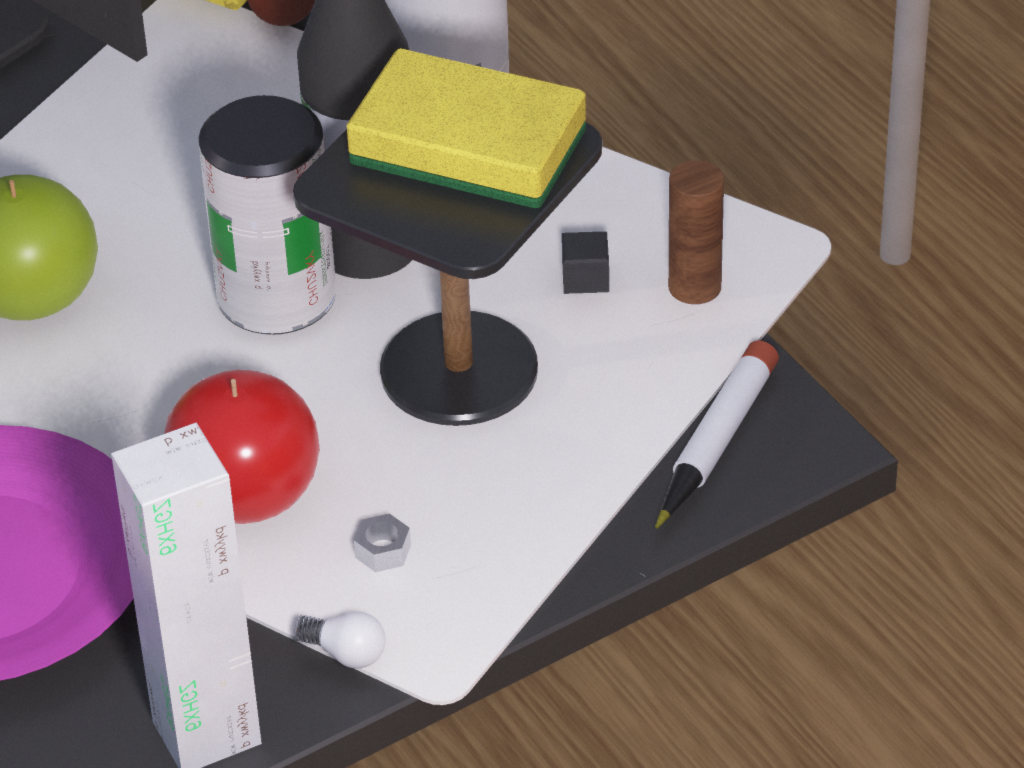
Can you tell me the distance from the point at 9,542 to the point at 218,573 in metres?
0.223

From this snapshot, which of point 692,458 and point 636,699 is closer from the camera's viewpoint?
point 692,458

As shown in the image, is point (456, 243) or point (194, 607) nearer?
point (194, 607)

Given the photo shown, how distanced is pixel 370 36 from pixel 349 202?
0.118 meters

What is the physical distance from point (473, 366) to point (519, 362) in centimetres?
2.5

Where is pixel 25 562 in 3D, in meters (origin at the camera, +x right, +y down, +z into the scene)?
(-0.249, 0.091, 1.735)

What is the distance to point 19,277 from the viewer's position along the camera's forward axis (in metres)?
1.821

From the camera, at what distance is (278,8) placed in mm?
2025

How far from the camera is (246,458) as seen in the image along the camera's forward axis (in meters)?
1.705

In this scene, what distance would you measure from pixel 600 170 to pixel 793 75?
4.452ft

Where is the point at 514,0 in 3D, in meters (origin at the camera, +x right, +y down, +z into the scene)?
(0.002, -0.382, 3.371)

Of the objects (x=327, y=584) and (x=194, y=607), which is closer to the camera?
(x=194, y=607)

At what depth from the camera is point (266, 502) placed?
1719mm

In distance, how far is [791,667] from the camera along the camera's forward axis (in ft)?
8.983

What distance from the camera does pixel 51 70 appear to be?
6.664ft

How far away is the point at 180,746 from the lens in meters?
1.626

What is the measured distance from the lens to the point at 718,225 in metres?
1.832
